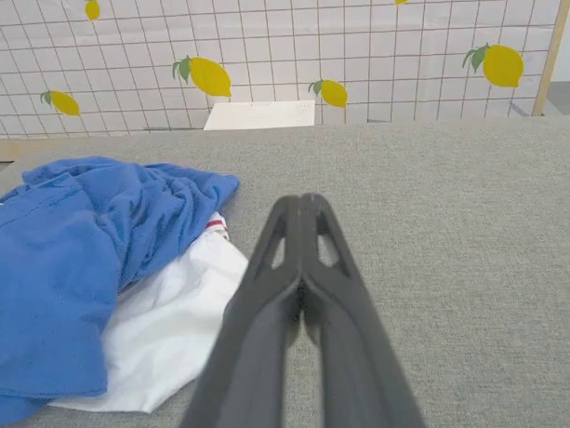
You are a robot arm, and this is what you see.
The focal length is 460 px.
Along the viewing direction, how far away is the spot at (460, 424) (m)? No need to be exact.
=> Approx. 0.21 meters.
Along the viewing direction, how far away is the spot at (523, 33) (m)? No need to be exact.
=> Approx. 0.82 meters.
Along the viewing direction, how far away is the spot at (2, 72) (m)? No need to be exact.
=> Approx. 0.94 meters.
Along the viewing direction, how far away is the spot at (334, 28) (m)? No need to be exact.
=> Approx. 0.84 meters.
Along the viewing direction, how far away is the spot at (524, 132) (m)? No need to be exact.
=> Approx. 0.40 meters.
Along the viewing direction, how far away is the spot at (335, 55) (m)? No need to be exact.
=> Approx. 0.87 meters.
